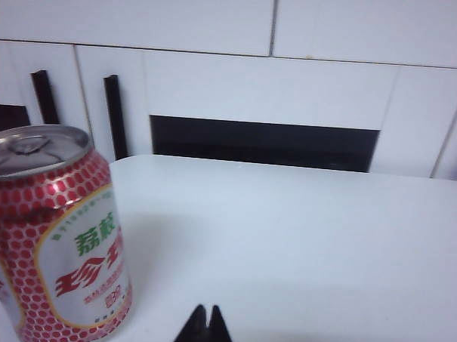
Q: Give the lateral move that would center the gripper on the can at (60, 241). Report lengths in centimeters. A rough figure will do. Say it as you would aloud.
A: seven centimetres to the left
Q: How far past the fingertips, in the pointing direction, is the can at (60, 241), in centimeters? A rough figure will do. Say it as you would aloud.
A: five centimetres
